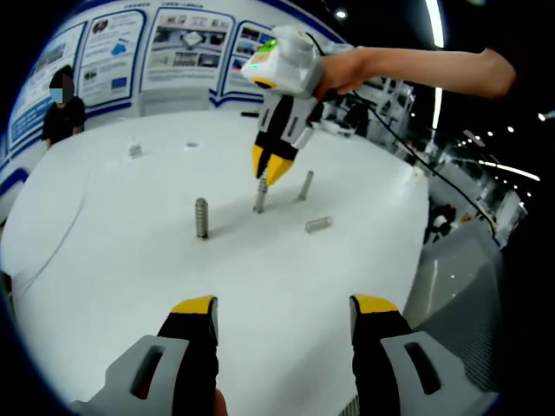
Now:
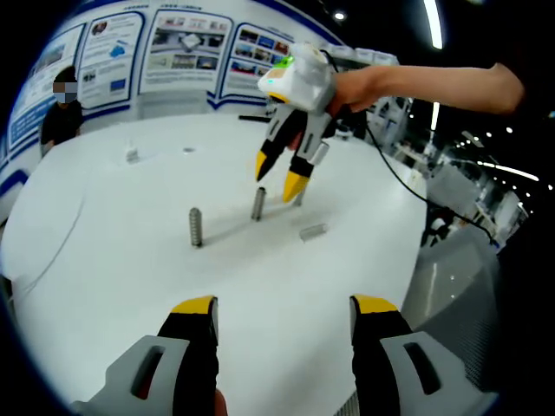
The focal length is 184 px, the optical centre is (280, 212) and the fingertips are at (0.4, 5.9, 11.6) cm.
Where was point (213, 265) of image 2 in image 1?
[217, 259]
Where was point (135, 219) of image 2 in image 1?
[138, 213]
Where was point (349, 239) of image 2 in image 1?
[353, 234]
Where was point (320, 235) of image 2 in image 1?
[325, 228]
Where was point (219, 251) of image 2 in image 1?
[224, 244]
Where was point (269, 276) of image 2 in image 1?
[273, 270]
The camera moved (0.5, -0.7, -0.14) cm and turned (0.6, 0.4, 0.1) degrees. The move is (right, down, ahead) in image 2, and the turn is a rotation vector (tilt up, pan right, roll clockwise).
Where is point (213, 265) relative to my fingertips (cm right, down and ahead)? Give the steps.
Match in image 1: (217, 259)
Lens distortion: small
Corrected for the turn = (217, 259) rotated by (-0.6, -0.4, -0.1) degrees = (215, 261)
Disparity in y = 261 − 265 = -4 px, too small to triangulate
Depth ≈ 20.8 cm
Right of the camera ≈ -8.2 cm
Down from the camera ≈ 6.5 cm
From the fingertips = (right, down, depth) − fingertips = (-8.2, 6.5, 20.8) − (0.4, 5.9, 11.6) = (-8.6, 0.6, 9.2) cm
Between the fingers? no
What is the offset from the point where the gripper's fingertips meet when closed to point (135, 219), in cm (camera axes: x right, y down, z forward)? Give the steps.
Match in image 1: (138, 213)
Lens distortion: too large to triangulate
Depth ≈ 21.9 cm
Right of the camera ≈ -22.3 cm
Down from the camera ≈ 1.1 cm
From the fingertips = (right, down, depth) − fingertips = (-22.3, 1.1, 21.9) − (0.4, 5.9, 11.6) = (-22.7, -4.8, 10.3) cm
Between the fingers? no
